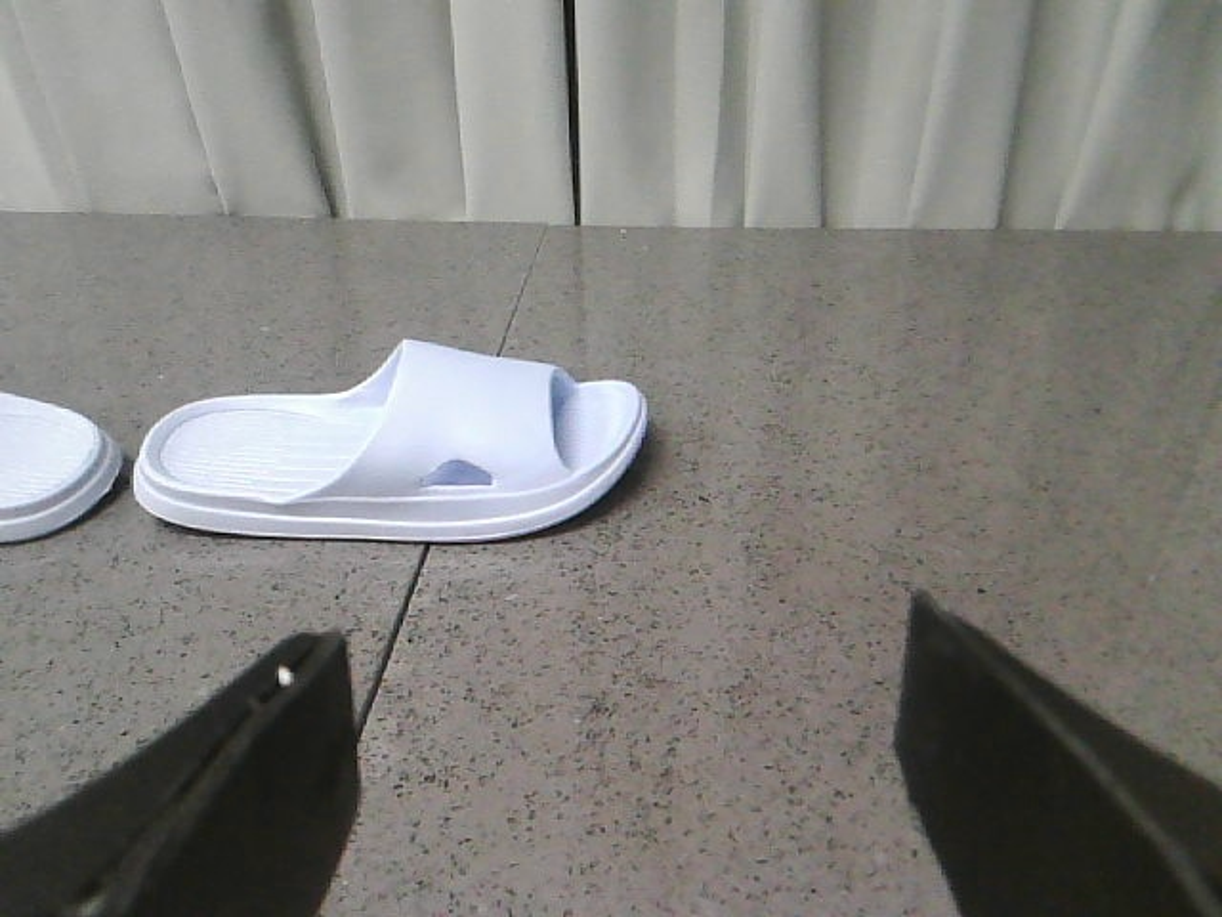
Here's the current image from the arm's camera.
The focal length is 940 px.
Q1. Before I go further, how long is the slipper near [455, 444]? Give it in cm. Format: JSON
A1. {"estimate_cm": 22.9}

